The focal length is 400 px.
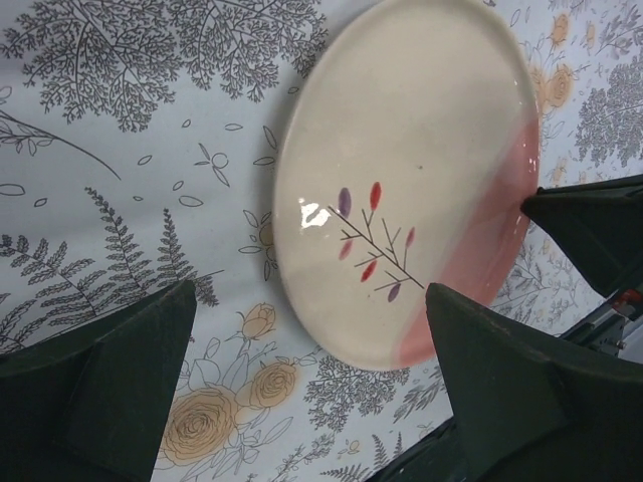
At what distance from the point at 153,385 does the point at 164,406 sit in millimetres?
12

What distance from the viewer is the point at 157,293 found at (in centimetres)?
12.8

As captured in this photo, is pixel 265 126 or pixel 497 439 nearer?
pixel 497 439

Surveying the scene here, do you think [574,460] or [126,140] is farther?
[126,140]

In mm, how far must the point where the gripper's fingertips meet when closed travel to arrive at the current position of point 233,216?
51

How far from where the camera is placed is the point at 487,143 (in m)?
0.271

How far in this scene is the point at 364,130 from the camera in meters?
0.201

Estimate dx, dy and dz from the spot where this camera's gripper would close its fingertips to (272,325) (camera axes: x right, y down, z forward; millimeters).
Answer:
(-19, 23, 49)

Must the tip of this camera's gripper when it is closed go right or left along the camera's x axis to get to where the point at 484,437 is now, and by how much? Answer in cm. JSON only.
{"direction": "right", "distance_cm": 4.5}

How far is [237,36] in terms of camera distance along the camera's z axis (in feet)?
0.510

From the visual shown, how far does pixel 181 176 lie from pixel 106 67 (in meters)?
0.044

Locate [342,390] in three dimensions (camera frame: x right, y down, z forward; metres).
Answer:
(0.017, 0.088, 0.238)

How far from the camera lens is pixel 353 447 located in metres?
0.257

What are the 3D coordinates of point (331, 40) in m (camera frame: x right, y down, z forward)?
(0.008, -0.090, 0.173)

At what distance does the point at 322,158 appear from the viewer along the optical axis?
0.188 m

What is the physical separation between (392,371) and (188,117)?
0.653ft

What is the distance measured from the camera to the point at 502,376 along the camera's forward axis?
91 mm

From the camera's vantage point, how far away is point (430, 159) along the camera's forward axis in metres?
0.237

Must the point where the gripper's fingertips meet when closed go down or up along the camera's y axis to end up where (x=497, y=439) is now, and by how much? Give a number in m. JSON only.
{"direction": "down", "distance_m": 0.029}

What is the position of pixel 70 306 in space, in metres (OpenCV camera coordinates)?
(-0.091, 0.023, 0.146)

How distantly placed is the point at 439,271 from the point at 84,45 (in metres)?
0.231

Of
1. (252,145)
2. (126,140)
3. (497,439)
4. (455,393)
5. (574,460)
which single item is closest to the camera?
(574,460)

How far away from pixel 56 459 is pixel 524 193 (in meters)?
0.304

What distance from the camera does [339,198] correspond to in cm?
20.1

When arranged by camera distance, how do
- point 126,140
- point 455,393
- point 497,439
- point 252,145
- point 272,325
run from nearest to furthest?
1. point 497,439
2. point 455,393
3. point 126,140
4. point 252,145
5. point 272,325

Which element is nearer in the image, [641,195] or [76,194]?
[76,194]

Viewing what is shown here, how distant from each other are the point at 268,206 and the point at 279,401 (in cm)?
10.7
